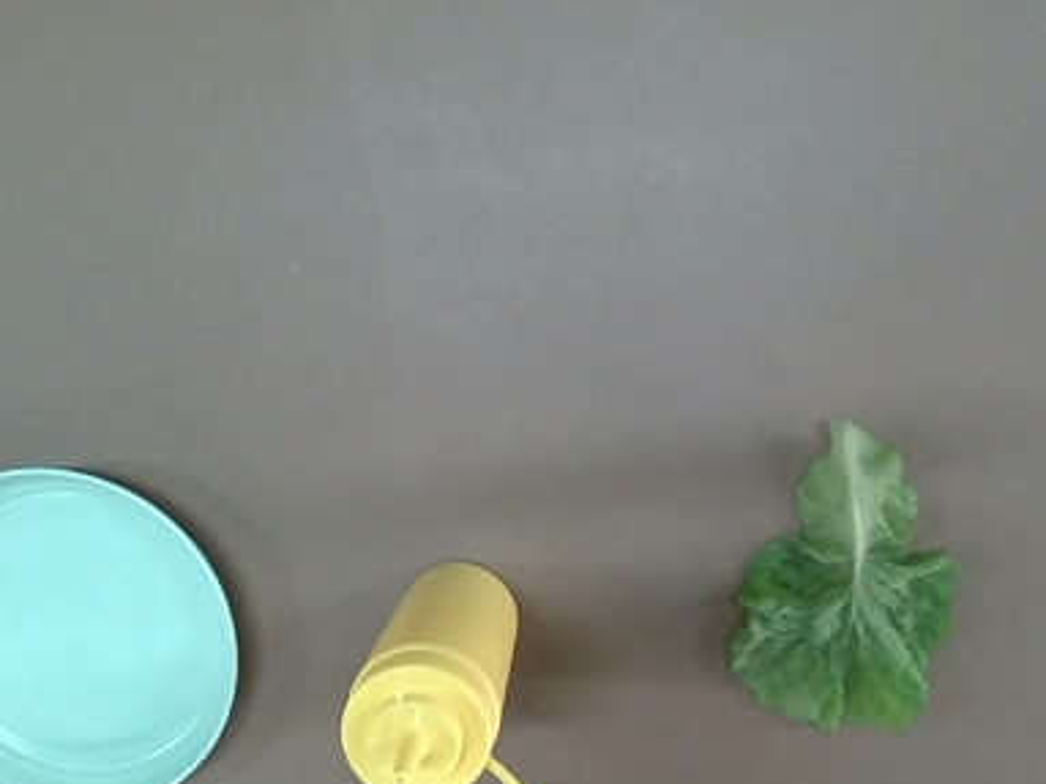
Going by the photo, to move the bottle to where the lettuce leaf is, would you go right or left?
Right
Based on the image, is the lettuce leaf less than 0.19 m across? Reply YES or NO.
YES
